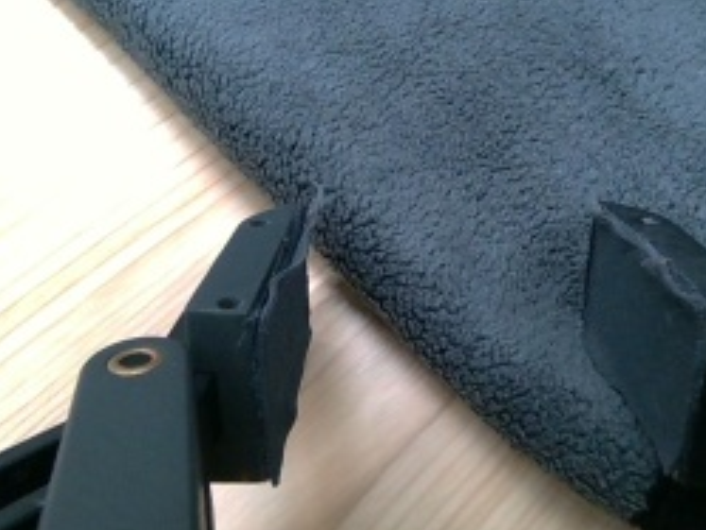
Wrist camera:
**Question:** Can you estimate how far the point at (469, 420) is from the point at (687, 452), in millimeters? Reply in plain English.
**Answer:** The real-world distance between the point at (687, 452) and the point at (469, 420) is approximately 34 mm.

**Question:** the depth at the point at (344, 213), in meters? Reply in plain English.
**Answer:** The depth of the point at (344, 213) is 0.101 m.

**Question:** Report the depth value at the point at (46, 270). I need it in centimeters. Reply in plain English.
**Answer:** Seen from the camera, the point at (46, 270) lies at a depth of 12.3 cm.

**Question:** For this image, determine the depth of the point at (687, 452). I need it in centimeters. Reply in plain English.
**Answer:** The point at (687, 452) is at a depth of 6.9 cm.

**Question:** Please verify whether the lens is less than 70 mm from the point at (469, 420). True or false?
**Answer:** False.

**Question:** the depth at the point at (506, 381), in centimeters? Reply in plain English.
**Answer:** The distance between the lens and the point at (506, 381) is 8.9 cm.

